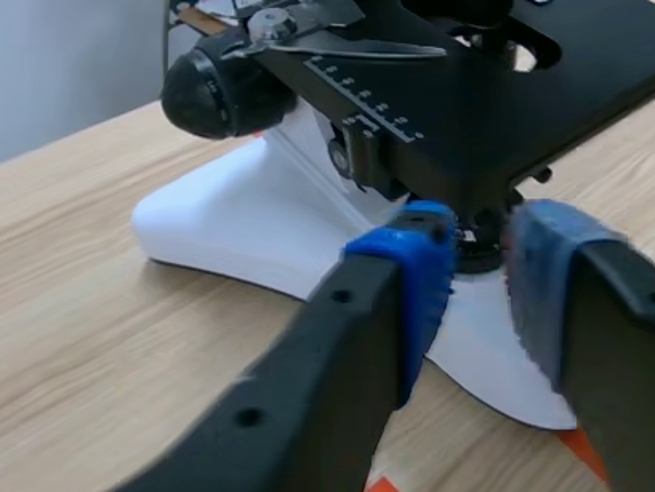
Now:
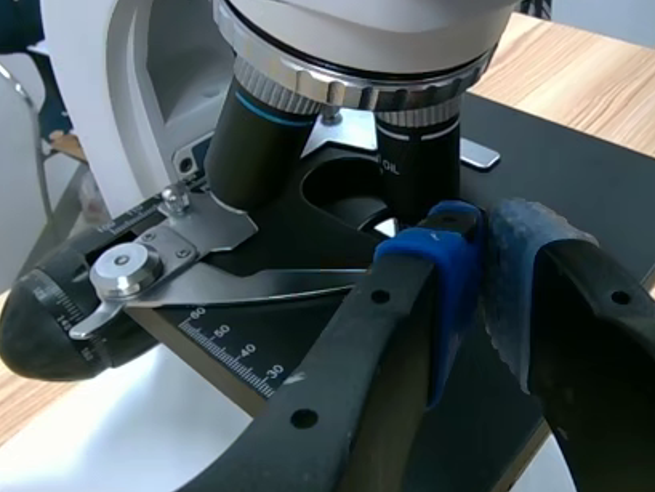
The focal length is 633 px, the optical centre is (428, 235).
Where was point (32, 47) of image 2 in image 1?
out of view
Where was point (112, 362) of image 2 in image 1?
[238, 130]
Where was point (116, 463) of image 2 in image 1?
[226, 219]
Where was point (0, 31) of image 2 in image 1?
out of view
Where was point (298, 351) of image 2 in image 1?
[382, 87]
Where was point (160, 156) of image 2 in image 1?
out of view
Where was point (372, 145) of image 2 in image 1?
out of view
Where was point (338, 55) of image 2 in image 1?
out of view
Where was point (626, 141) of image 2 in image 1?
out of view
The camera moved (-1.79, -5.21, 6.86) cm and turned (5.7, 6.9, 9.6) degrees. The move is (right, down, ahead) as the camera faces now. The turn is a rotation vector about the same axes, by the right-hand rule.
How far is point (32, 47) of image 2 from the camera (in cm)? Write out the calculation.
Same point in image 1: out of view, so can't triangulate
Depth ≈ 107.6 cm
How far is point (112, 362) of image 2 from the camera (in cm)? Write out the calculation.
Same point in image 1: (238, 130)
Lens distortion: small
Without the rotation = (238, 130) rotated by (-5.7, -6.9, -9.6) degrees = (143, 231)
Disparity in y = 231 - 362 = -131 px
Pixels from centre = 231 - 235 = -4 px
Depth = (focal length · move down - pixels from centre · move ahead) / disparity = (633 · (-5.21) - (-4) · 6.86) / (-131) = (-3297.93 - (-27.44)) / (-131) = -3270.49 / (-131) = 25.0 cm
